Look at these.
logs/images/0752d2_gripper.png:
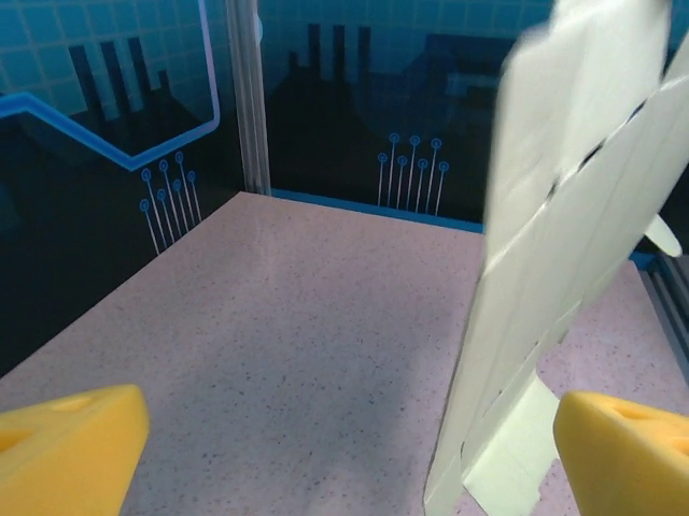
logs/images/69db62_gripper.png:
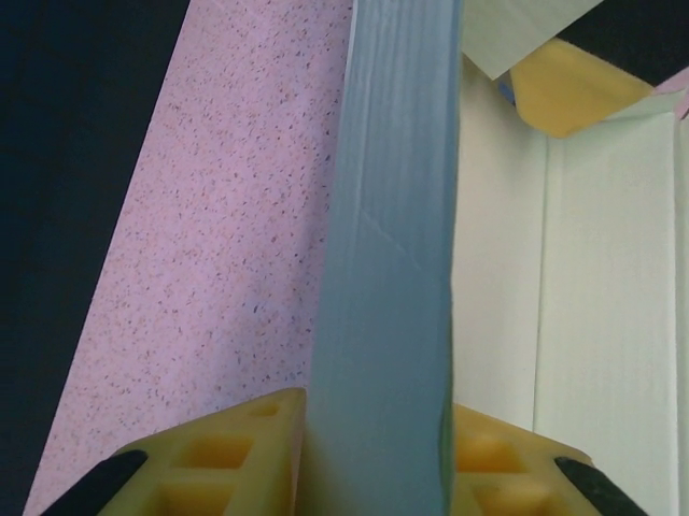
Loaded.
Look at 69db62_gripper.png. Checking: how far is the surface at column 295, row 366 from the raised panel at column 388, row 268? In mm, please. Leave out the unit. 154
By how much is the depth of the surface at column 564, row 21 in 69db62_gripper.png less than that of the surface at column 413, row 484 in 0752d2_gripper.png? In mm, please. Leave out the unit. 273
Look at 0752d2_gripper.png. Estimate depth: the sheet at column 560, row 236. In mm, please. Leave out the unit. 143
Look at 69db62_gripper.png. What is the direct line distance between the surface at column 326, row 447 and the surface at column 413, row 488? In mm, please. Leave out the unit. 15
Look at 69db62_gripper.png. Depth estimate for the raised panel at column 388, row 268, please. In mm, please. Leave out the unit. 63
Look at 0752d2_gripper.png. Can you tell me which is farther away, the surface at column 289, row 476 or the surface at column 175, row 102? surface at column 175, row 102
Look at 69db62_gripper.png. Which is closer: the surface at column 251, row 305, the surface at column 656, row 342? surface at column 656, row 342
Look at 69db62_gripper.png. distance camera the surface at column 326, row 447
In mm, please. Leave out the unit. 63
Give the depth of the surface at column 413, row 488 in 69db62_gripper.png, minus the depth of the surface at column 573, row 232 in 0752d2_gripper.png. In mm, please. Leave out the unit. -101
